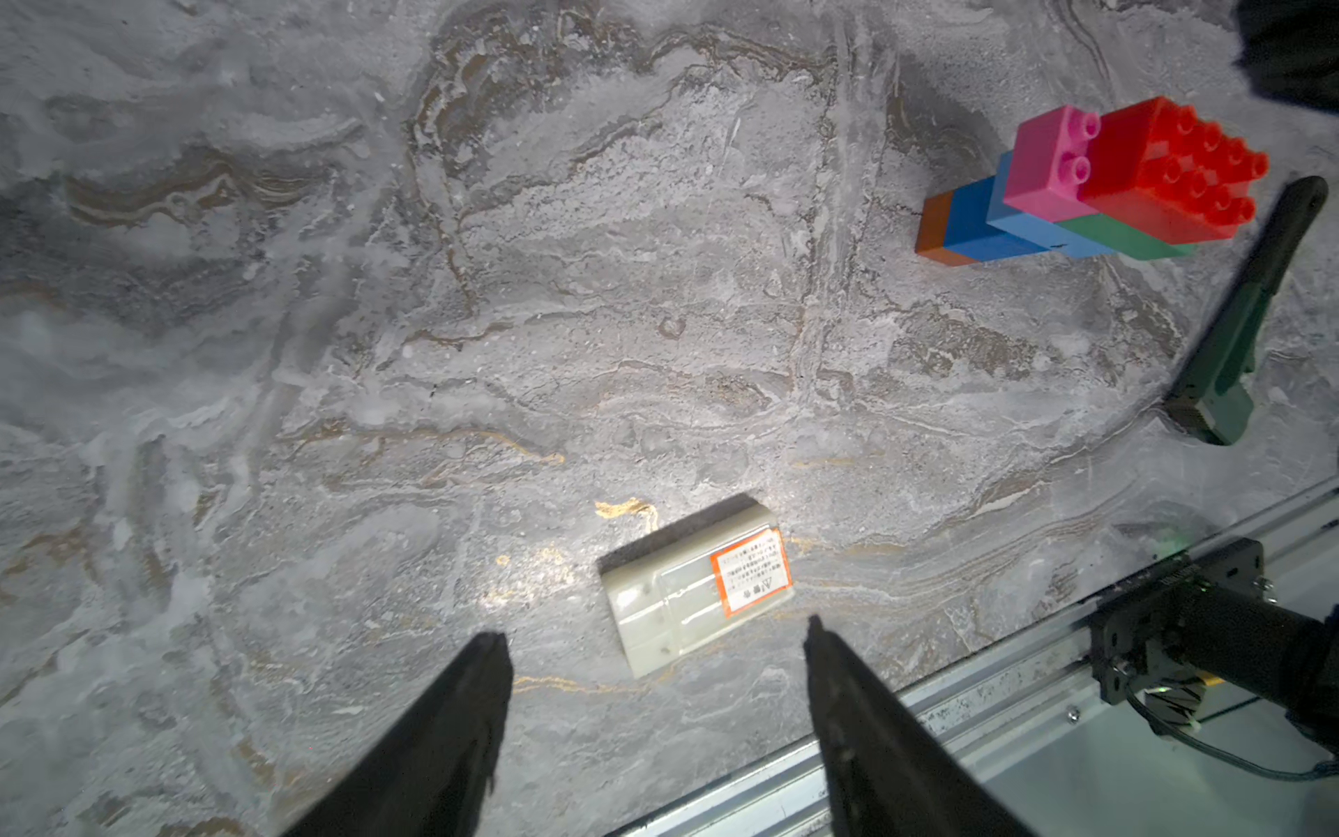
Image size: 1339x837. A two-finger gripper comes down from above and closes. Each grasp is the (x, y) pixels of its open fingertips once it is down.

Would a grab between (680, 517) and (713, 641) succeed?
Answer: Yes

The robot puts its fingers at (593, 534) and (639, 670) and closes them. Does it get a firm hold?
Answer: No

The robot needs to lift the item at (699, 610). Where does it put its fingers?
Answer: [[680, 512], [713, 646]]

